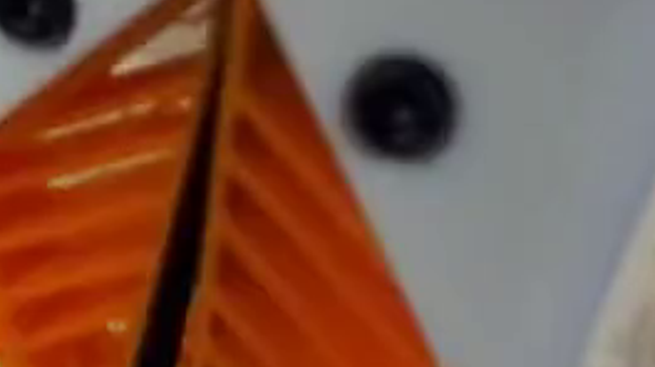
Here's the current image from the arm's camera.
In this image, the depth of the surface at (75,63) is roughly 11cm.
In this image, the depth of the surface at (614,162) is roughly 10cm.
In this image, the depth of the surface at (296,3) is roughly 10cm.
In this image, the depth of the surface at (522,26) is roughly 9cm.
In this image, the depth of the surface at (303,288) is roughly 12cm.
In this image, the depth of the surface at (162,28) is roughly 11cm.
